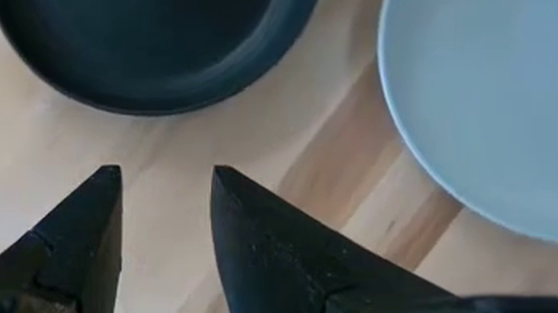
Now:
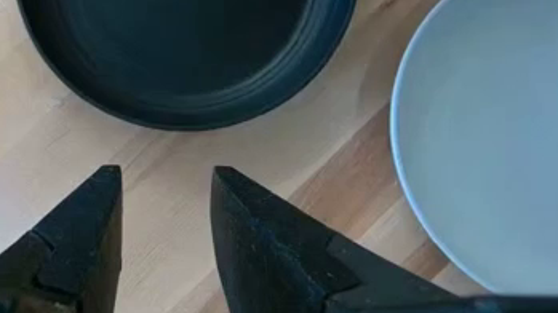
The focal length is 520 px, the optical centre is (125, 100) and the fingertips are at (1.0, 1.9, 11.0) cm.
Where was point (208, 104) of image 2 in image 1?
[196, 84]
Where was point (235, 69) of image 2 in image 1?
[219, 45]
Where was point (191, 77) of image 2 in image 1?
[175, 60]
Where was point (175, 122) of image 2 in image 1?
[166, 106]
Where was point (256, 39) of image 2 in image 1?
[235, 11]
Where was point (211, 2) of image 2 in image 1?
out of view
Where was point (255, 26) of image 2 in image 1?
out of view
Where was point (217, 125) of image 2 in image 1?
[209, 103]
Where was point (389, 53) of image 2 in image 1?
[370, 6]
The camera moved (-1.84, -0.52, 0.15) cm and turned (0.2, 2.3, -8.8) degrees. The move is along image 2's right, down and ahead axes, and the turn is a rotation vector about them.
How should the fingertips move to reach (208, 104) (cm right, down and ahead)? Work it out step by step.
In image 1: (196, 84)
Lens distortion: small
Without the rotation = (196, 84) rotated by (-0.2, -2.3, 8.8) degrees = (176, 95)
Shift in x = 176 − 208 = -32 px
Pixels from centre = 176 − 125 = 51 px
Depth = (focal length × move right − pixels from centre × move ahead) ÷ shift = (520 × (-1.84) − 51 × 0.15) ÷ (-32) = (-956.8 − 7.65) ÷ (-32) = -964.45 ÷ (-32) = 30.1 cm
Right of the camera = (x − centre x) × depth ÷ focal length = (208 − 125) × 30.1 ÷ 520 = 4.8 cm
Down from the camera = (y − centre y) × depth ÷ focal length = (104 − 100) × 30.1 ÷ 520 = 0.2 cm
Offset = (right, down, depth) − fingertips = (4.8, 0.2, 30.1) − (1.0, 1.9, 11.0) = (3.8, -1.7, 19.1) cm
Between the fingers? no
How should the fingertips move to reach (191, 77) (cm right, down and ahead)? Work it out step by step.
In image 1: (175, 60)
Lens distortion: small
Without the rotation = (175, 60) rotated by (-0.2, -2.3, 8.8) degrees = (159, 68)
Shift in x = 159 − 191 = -32 px
Pixels from centre = 159 − 125 = 34 px
Depth = (focal length × move right − pixels from centre × move ahead) ÷ shift = (520 × (-1.84) − 34 × 0.15) ÷ (-32) = (-956.8 − 5.1) ÷ (-32) = -961.9 ÷ (-32) = 30.1 cm
Right of the camera = (x − centre x) × depth ÷ focal length = (191 − 125) × 30.1 ÷ 520 = 3.8 cm
Down from the camera = (y − centre y) × depth ÷ focal length = (77 − 100) × 30.1 ÷ 520 = -1.3 cm
Offset = (right, down, depth) − fingertips = (3.8, -1.3, 30.1) − (1.0, 1.9, 11.0) = (2.8, -3.2, 19.1) cm
Between the fingers? no
